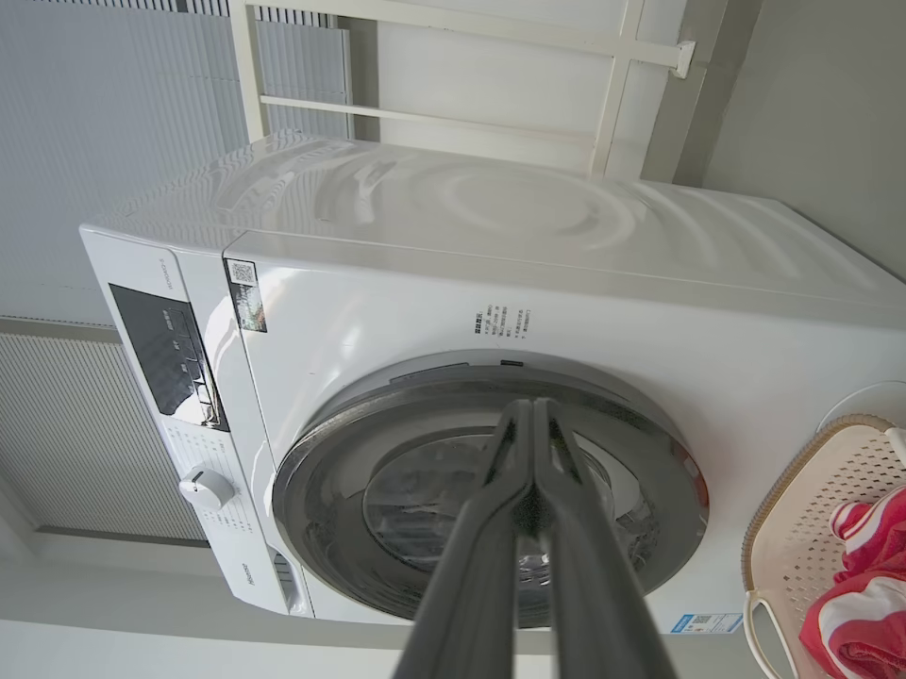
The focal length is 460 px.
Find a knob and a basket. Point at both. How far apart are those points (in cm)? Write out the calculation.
Knob: at (206, 488), depth ≈ 53.2 cm
Basket: at (861, 458), depth ≈ 47.8 cm
Difference across the image ≈ 72.4 cm
Depth difference = 53.2 − 47.8 = 5.4 cm
Distance = √(difference across the image² + depth difference²) = √(72.4² + 5.4²) = 72.6 cm
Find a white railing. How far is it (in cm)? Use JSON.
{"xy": [629, 50], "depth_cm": 108.7}
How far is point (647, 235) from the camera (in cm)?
56.0
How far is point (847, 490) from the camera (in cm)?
51.0
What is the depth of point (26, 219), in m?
1.18
